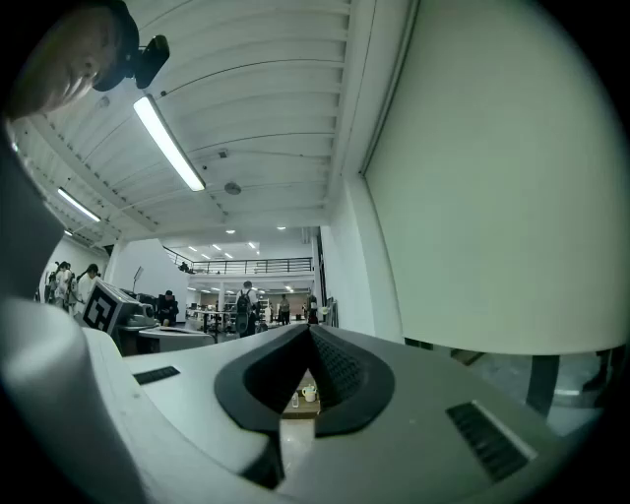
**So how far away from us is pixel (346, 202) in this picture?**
143 centimetres

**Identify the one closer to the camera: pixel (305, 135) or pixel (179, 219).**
Pixel (305, 135)

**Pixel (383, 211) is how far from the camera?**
111 centimetres

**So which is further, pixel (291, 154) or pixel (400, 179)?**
Pixel (291, 154)

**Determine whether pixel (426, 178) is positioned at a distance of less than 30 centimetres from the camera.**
No

